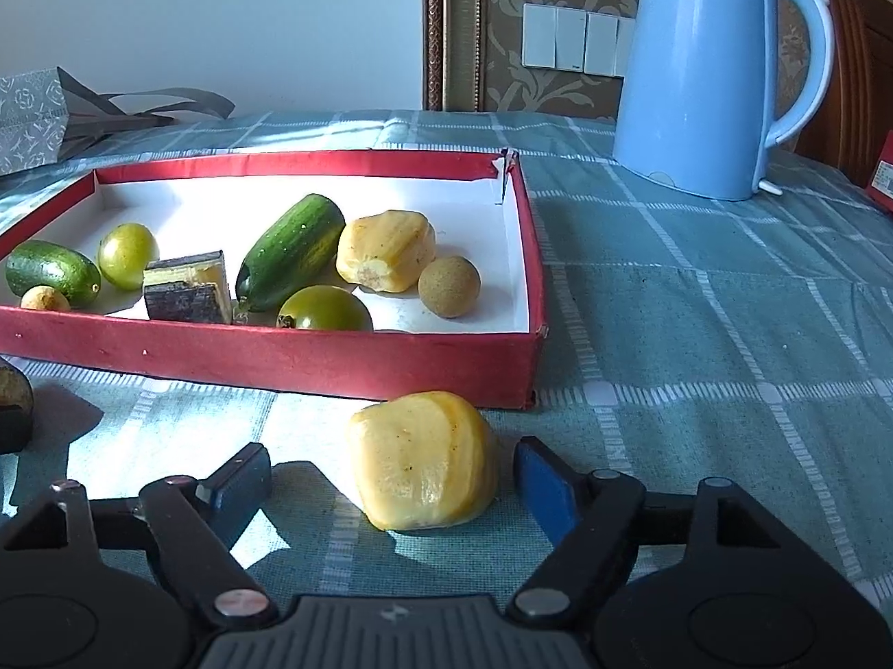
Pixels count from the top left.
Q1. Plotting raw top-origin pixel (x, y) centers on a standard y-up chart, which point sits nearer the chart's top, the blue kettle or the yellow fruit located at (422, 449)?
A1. the yellow fruit

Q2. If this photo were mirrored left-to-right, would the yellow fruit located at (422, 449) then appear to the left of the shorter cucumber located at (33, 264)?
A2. yes

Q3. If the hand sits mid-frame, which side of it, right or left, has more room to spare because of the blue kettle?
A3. left

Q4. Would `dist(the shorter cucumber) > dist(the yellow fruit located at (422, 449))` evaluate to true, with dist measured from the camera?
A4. yes

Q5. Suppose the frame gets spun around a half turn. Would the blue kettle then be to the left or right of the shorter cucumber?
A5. left

